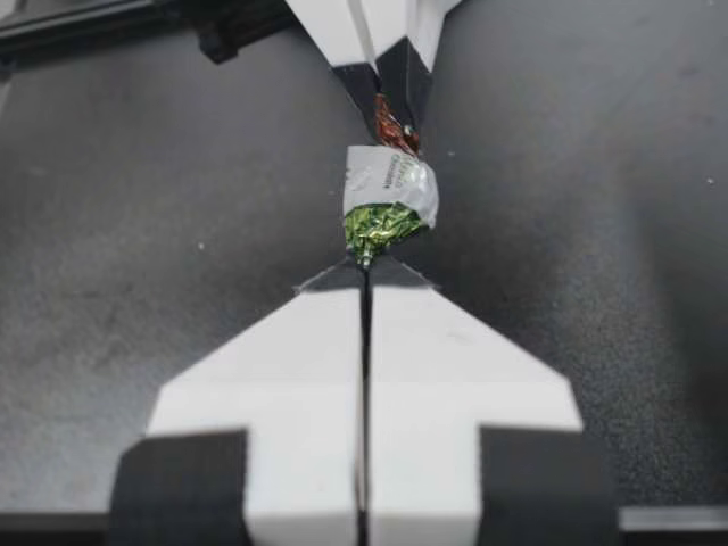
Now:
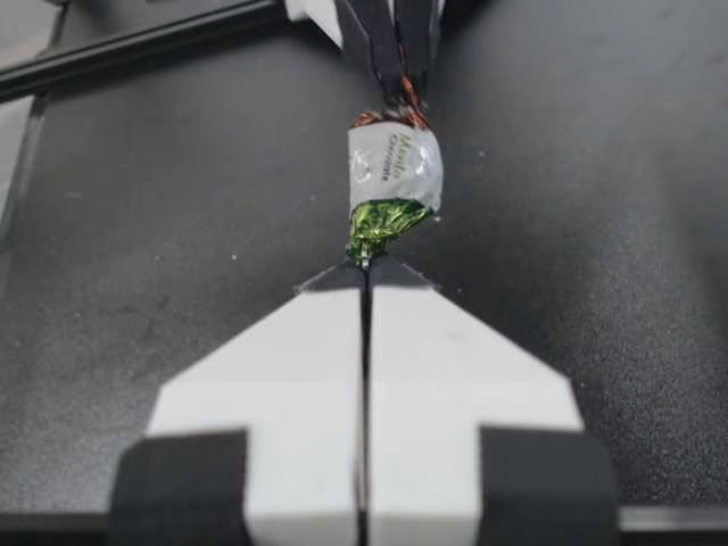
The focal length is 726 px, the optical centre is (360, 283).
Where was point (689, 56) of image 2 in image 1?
[662, 66]
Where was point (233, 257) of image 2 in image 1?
[200, 246]
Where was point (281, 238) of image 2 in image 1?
[249, 229]
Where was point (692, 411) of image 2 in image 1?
[644, 423]
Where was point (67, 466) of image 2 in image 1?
[26, 454]
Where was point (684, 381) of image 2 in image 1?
[638, 393]
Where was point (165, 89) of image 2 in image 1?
[134, 65]
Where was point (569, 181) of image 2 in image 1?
[538, 187]
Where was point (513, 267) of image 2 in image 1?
[479, 272]
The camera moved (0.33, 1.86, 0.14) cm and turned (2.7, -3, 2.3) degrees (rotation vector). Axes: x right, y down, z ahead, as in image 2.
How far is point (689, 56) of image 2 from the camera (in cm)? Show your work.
Match in image 1: (662, 66)
Lens distortion: small
With the camera's turn undone = (662, 66) rotated by (-2.7, 3, -2.3) degrees = (695, 85)
Parallax in y = 85 - 56 = 29 px
Pixels from centre = 85 - 283 = -198 px
Depth = (focal length * move down - pixels from centre * move ahead) / parallax = (726 * 1.86 - (-198) * 0.14) / 29 = (1350.36 - (-27.72)) / 29 = 1378.08 / 29 = 47.5 cm
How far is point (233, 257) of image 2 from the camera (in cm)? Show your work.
Match in image 1: (200, 246)
Lens distortion: small
With the camera's turn undone = (200, 246) rotated by (-2.7, 3, -2.3) degrees = (239, 286)
Parallax in y = 286 - 257 = 29 px
Pixels from centre = 286 - 283 = 3 px
Depth = (focal length * move down - pixels from centre * move ahead) / parallax = (726 * 1.86 - 3 * 0.14) / 29 = (1350.36 - 0.42) / 29 = 1349.94 / 29 = 46.5 cm
